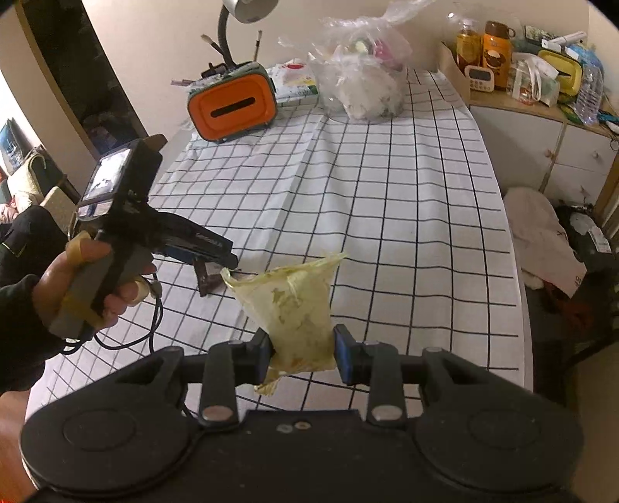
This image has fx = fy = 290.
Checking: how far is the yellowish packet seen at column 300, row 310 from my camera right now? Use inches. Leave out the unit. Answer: 5.0
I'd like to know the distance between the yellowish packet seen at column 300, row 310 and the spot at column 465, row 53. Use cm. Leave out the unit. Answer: 76.9
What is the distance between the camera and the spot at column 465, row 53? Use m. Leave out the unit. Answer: 0.491
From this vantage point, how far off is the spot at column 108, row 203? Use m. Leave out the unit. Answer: 0.210
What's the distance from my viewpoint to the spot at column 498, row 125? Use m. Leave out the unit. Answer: 0.514
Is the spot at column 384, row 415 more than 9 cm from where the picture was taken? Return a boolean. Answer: false
